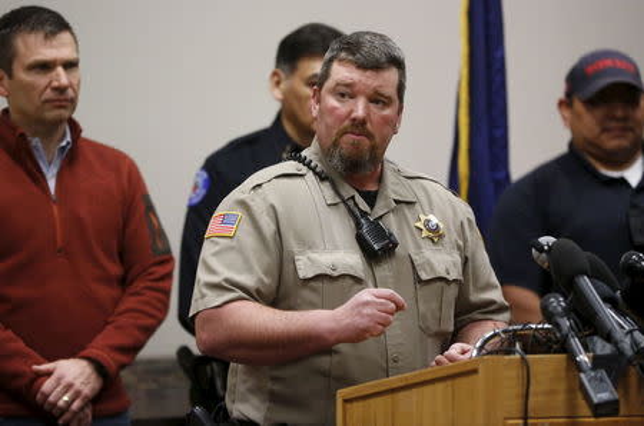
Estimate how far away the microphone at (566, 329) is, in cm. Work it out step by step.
Edges: (549, 293), (612, 416)
Real size across the view ≈ 22.7 cm
Apparent size = √((612 - 549)² + (416 - 293)²) = 138 px
Focal length ≈ 2530 px
Distance from the camera = focal length · real size / apparent size = 2530 · 22.7 / 138 = 416.2 cm
